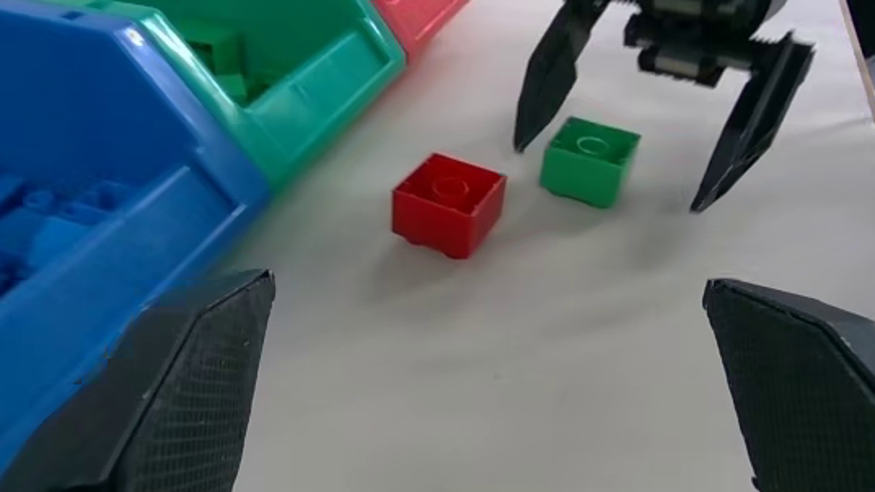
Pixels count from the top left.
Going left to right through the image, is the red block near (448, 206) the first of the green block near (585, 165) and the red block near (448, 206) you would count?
yes

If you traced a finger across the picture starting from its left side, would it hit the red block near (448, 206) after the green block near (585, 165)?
no

